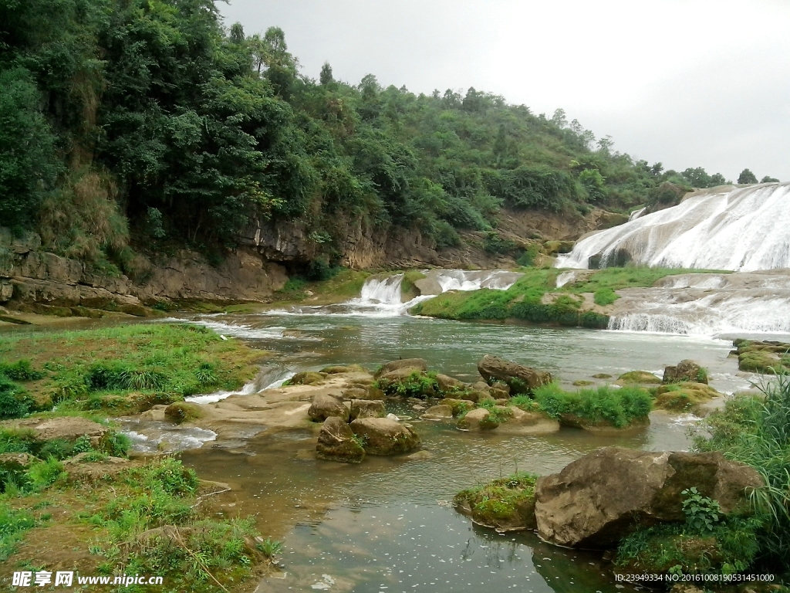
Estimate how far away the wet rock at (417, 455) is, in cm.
818.8
